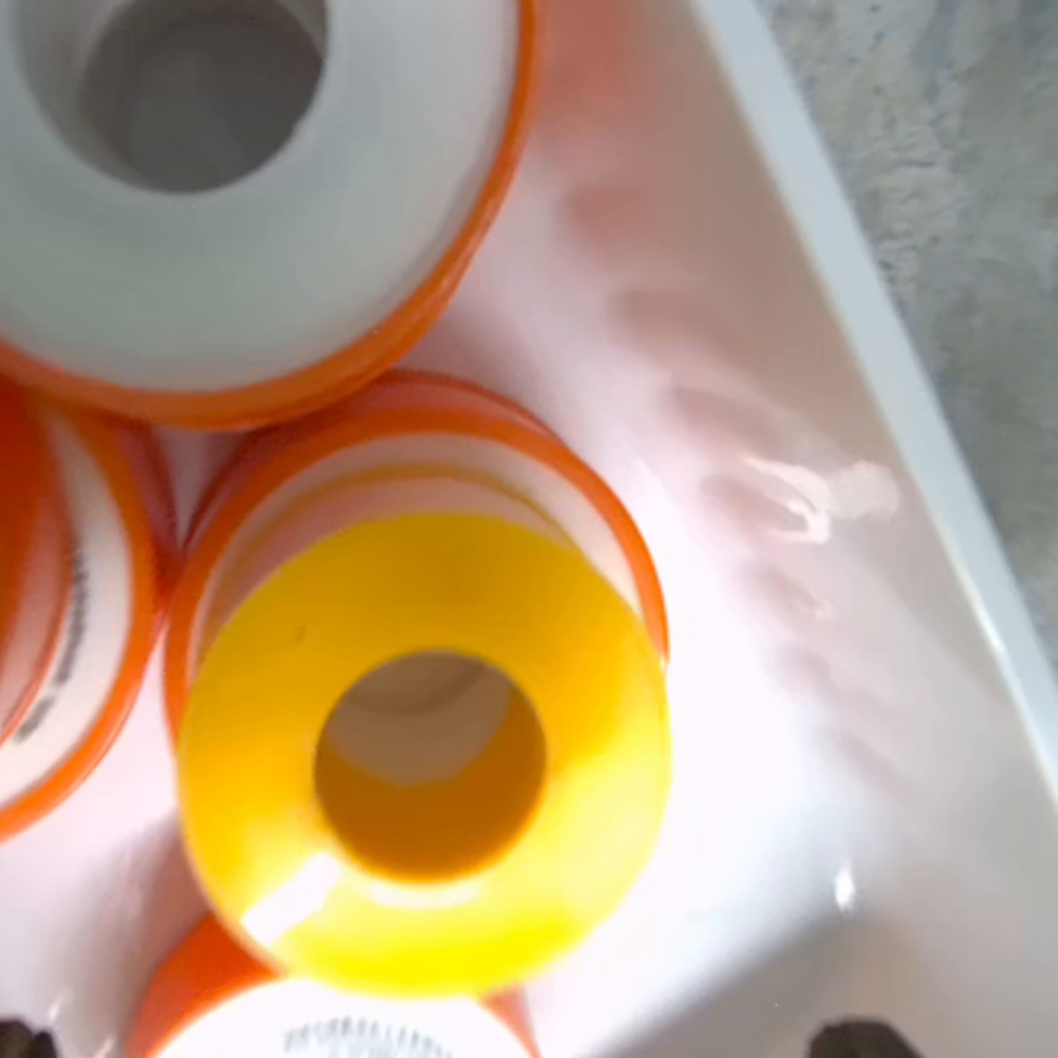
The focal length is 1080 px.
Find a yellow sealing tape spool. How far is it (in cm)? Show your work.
Location: (404, 886)
Endpoints: (178, 755), (670, 755)
Apparent span = 670 − 178 = 492 px
Physical span ≈ 5.8 cm
Distance from the camera = focal length × physical span / apparent span = 1080 × 5.8 / 492 = 12.7 cm
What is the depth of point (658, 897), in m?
0.189
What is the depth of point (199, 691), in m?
0.122
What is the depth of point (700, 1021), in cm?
19.5
